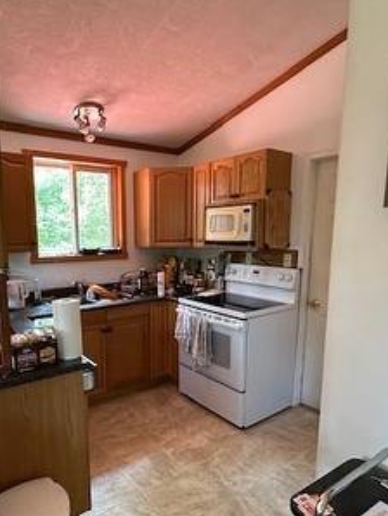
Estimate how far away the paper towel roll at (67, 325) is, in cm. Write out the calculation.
Endpoints: (65, 298), (69, 360)
True size ≈ 31.3 cm
Apparent size = √((69 - 65)² + (360 - 298)²) = 62 px
Focal length ≈ 340 px
Distance = focal length × true size / apparent size = 340 × 31.3 / 62 = 171.6 cm
